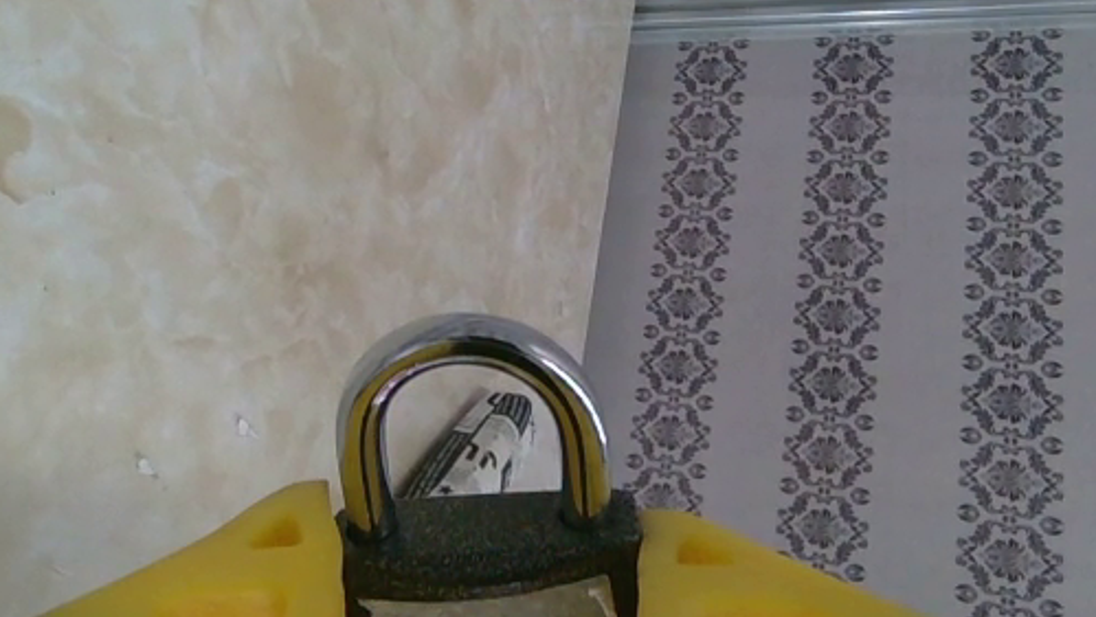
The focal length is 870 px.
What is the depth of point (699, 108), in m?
0.859
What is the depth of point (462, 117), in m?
0.514
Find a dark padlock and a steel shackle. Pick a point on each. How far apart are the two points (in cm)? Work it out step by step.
Dark padlock: pixel (490, 602), depth ≈ 8.4 cm
Steel shackle: pixel (506, 345), depth ≈ 8.4 cm
Difference across the image ≈ 2.5 cm
Depth difference = 8.4 − 8.4 = 0.0 cm
Straight-line distance = √(difference across the image² + depth difference²) = √(2.5² + 0.0²) = 2.5 cm
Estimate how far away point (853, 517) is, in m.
0.700
